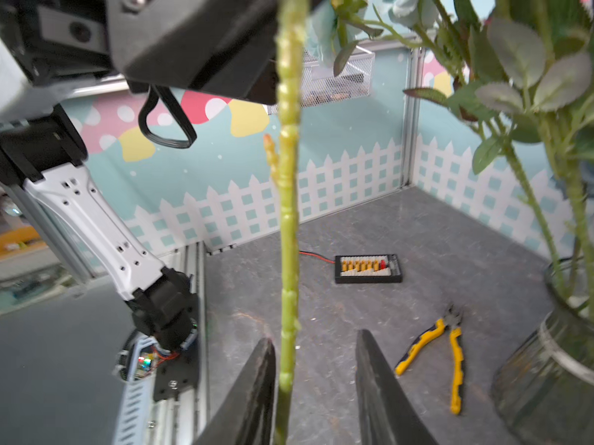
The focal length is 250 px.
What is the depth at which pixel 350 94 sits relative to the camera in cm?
57.3

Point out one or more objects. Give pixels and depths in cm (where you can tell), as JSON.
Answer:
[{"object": "ribbed glass vase", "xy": [562, 369]}, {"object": "stem", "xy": [287, 230]}, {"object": "black connector board", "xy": [367, 267], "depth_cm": 55.4}]

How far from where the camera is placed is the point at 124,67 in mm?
89

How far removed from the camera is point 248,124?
668 millimetres

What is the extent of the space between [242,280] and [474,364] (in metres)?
0.475

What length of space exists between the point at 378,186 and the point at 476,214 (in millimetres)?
319

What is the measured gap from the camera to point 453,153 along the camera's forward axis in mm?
712

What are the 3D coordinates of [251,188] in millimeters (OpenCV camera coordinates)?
(-132, -95, 749)

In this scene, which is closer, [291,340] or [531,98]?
[291,340]

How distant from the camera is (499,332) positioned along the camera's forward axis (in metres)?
0.407

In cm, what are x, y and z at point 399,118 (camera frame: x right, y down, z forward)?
(34.5, -32.4, 80.6)

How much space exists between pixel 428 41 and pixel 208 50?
0.712 feet

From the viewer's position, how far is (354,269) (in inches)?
22.00

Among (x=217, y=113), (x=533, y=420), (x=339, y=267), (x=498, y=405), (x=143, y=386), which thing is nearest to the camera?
(x=533, y=420)

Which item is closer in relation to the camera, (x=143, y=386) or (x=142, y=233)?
(x=143, y=386)

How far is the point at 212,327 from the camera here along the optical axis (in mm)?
519

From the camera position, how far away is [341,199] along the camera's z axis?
872mm

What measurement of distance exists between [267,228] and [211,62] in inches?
29.22
